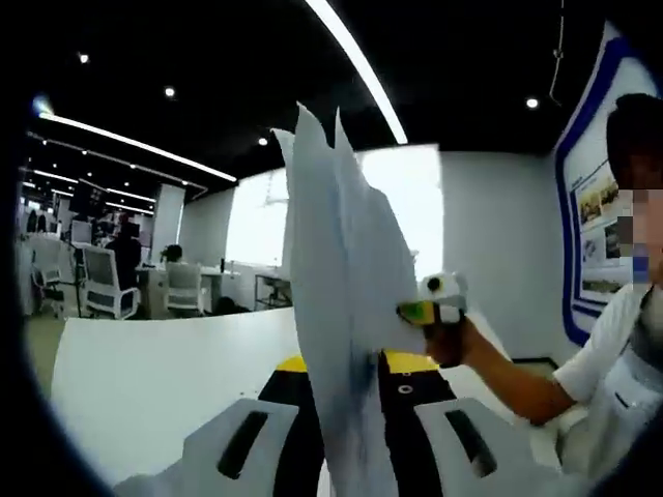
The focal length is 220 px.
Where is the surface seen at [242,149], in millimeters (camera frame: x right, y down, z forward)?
(-1880, -1717, 3133)

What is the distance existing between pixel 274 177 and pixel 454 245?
10.826 ft

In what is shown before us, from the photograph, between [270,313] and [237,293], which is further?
[237,293]

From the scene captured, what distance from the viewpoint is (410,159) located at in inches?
104.12

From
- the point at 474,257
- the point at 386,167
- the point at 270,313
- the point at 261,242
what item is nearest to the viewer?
the point at 270,313

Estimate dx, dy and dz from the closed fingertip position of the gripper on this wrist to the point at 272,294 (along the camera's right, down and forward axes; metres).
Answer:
(-1.169, 0.615, 2.911)

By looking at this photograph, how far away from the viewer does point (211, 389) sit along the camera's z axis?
318 mm

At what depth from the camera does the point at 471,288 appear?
2146 mm

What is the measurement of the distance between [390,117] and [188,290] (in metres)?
2.853

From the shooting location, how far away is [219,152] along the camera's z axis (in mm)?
3134

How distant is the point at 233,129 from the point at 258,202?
1590mm

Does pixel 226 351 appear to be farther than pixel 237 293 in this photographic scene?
No

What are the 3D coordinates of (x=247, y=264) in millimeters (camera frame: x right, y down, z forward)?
(-1877, 268, 3576)

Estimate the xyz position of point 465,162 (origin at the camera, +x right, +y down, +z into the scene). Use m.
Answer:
(1.404, -1.084, 2.292)

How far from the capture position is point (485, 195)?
7.063 ft

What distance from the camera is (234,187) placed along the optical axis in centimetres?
429.6

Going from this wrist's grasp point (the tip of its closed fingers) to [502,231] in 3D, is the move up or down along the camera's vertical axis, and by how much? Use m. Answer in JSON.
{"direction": "up", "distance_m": 0.253}

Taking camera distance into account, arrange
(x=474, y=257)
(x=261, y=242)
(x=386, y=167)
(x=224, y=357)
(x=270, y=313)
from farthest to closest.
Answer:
(x=261, y=242)
(x=386, y=167)
(x=474, y=257)
(x=270, y=313)
(x=224, y=357)

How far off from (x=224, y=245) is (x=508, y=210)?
5078 millimetres

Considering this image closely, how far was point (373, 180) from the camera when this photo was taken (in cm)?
285.9

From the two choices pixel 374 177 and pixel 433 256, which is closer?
pixel 433 256

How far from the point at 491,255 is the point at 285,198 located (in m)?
3.225

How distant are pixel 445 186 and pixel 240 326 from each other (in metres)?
2.512

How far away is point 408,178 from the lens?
2635 mm

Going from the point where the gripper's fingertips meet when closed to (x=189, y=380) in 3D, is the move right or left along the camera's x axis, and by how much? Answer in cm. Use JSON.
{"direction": "left", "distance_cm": 36.0}

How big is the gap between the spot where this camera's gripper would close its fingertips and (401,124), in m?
2.406

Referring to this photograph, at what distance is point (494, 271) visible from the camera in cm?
203.5
